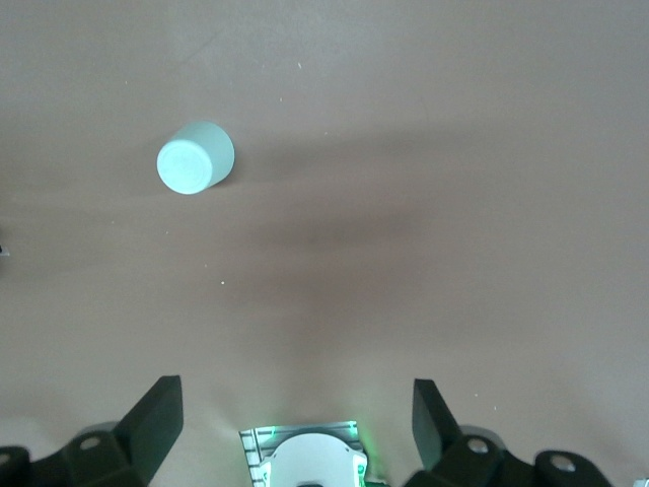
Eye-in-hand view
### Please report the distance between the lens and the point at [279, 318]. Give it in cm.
Approx. 56.9 cm

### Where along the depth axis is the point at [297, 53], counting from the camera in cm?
Approx. 43.3 cm

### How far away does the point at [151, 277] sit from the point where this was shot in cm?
Approx. 53.8 cm

